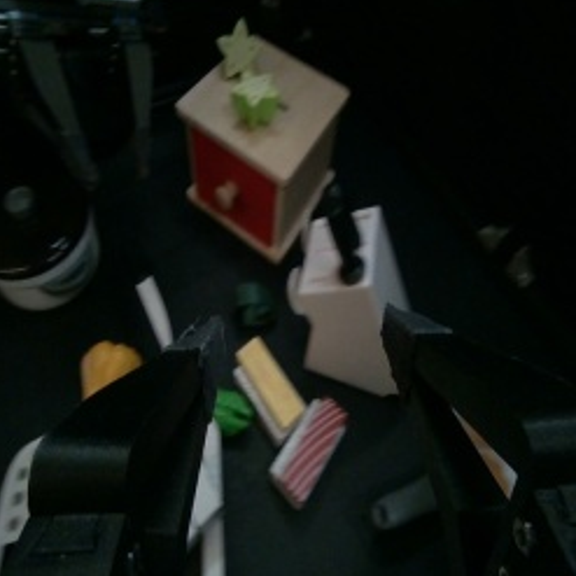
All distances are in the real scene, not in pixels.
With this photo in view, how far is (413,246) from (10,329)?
1.615 feet

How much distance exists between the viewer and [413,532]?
13.51 inches

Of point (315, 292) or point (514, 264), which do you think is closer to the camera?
point (315, 292)

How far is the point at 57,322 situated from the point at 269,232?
24.8 cm

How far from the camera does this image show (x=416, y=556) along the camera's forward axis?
0.335 m

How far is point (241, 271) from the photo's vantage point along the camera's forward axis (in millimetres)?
457

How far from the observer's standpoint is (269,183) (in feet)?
1.314

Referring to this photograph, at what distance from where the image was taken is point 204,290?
1.439ft

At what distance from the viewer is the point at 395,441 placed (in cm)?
38.1

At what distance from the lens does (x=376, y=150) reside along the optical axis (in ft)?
1.956

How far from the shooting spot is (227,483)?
1.134ft

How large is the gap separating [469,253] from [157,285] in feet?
1.373

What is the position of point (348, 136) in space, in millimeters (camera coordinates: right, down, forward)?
(100, -188, 605)

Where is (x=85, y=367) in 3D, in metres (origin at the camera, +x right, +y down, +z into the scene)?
(-0.193, 0.056, 0.345)

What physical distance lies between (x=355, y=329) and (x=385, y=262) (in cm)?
5.6

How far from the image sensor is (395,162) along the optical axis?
58.5 cm

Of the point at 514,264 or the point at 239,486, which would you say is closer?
the point at 239,486

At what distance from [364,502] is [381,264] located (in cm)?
17.2

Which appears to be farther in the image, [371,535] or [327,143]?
[327,143]

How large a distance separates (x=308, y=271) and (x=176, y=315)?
17.0 centimetres

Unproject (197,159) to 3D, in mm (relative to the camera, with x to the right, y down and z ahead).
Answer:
(-112, -119, 450)
